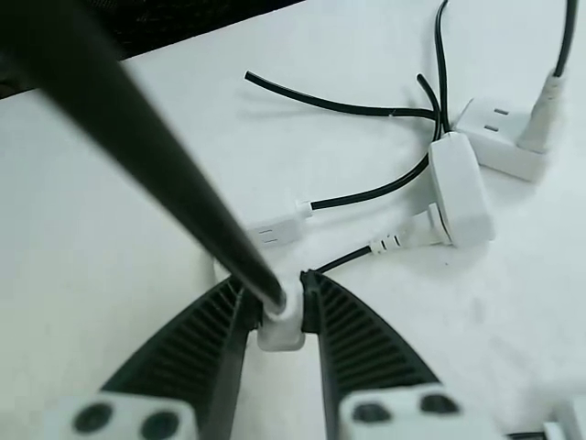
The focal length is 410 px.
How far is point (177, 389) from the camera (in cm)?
7.9
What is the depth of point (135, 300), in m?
0.234
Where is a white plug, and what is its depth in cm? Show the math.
Pixel: (511, 141)
Edges: (468, 103), (558, 133)
Span in pixels = sqrt((558 - 468)**2 + (133 - 103)**2) = 95 px
Real span ~ 4.8 cm
Distance from the camera = focal length * real span / span in pixels = 410 * 4.8 / 95 = 20.7 cm
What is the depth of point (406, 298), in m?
0.201
